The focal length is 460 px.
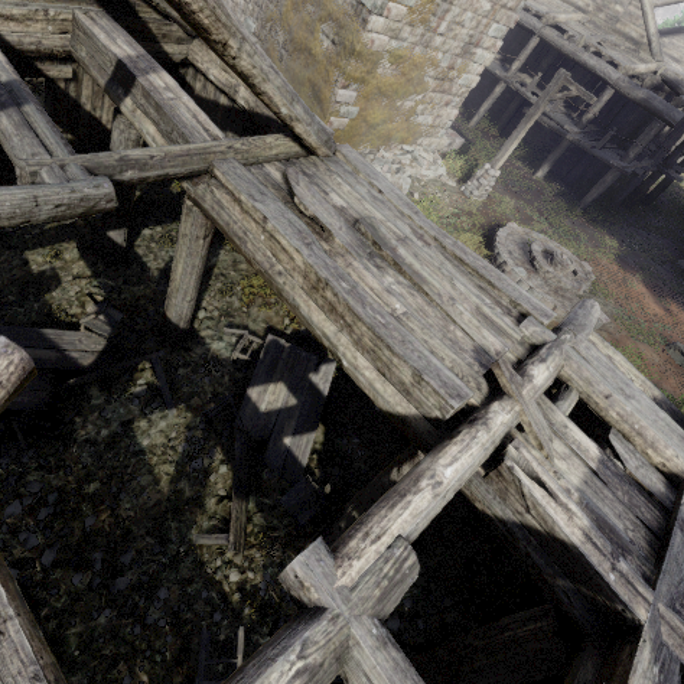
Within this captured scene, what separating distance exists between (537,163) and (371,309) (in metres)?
21.3

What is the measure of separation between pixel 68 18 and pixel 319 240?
6.20m

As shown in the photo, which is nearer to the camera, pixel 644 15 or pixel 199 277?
pixel 199 277

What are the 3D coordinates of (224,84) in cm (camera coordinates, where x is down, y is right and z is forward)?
(-515, -236, 859)

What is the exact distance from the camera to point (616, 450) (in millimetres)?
5602

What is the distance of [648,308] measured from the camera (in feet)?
54.6

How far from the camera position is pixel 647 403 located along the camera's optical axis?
620 cm

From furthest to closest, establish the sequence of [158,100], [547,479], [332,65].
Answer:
[332,65]
[158,100]
[547,479]

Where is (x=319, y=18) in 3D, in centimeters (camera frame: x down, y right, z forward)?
(-972, -68, 1290)

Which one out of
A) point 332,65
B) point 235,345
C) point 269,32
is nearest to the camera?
point 235,345

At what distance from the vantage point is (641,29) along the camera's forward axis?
19.4 meters

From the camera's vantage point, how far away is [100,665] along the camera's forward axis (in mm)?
6330

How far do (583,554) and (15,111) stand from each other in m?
7.41

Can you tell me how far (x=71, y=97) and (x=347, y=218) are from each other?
6.50m

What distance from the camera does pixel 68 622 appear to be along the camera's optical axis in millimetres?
6452

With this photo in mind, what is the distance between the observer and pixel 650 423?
5.89 m

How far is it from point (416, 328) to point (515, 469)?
1.77 m

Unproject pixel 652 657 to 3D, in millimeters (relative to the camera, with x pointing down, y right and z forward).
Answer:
(2400, 2373, 4046)

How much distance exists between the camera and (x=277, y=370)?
8729 millimetres

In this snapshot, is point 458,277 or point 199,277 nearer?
point 458,277

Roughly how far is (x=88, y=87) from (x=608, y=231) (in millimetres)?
20225

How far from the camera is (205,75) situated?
8.96m

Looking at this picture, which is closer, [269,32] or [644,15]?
[269,32]
